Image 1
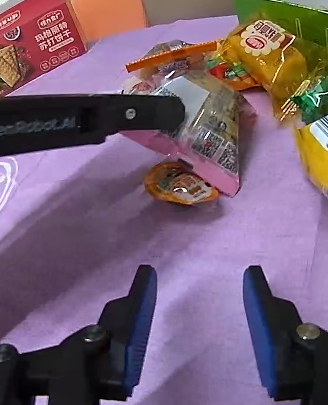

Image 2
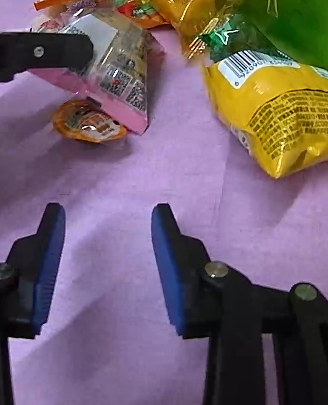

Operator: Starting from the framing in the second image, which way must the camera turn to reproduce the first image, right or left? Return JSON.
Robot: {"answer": "left"}
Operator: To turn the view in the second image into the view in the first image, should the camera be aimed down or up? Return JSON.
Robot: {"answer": "up"}
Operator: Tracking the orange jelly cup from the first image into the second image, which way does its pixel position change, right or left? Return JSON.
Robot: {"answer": "left"}
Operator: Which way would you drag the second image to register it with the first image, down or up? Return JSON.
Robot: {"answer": "down"}
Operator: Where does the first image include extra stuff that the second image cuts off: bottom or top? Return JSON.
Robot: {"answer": "top"}
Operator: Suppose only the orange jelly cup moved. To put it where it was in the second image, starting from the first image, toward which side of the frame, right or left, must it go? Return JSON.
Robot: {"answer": "left"}
